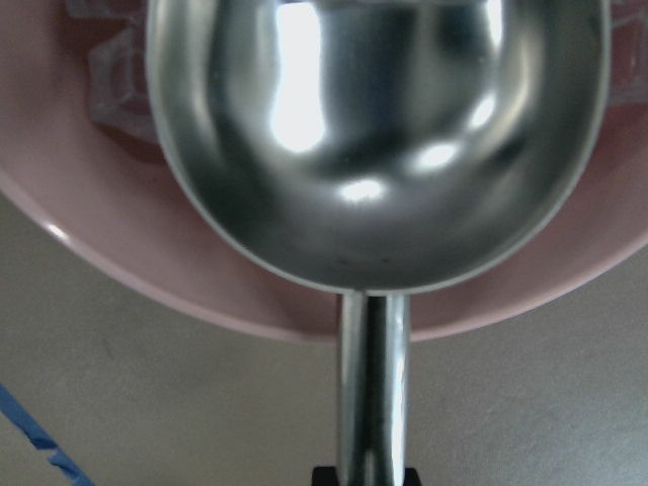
Which is further off, the point at <122, 339> or the point at <337, 264>? the point at <122, 339>
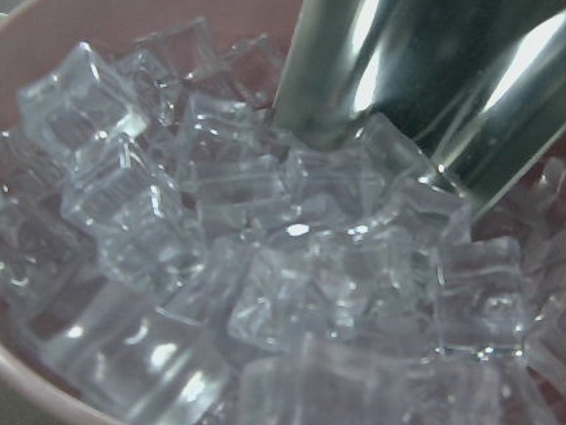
Which is further off, the point at <4, 299> or the point at <345, 147>? the point at <345, 147>
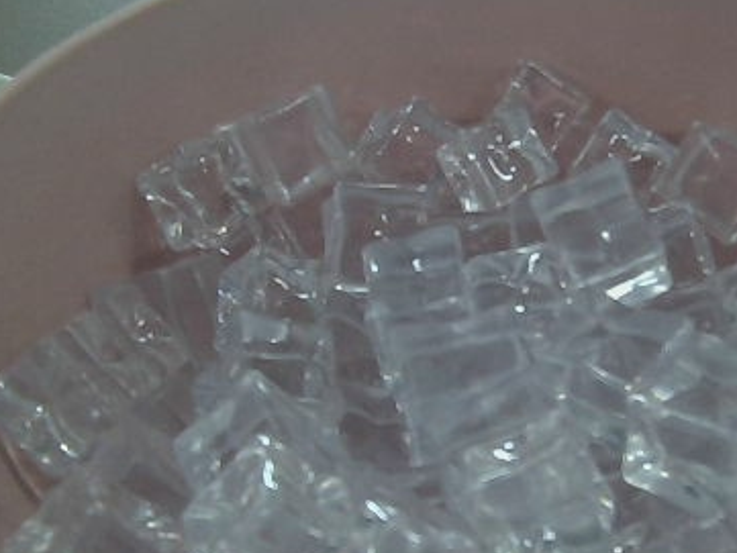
Which is further off, the point at <376, 296> or the point at <170, 449>? the point at <376, 296>
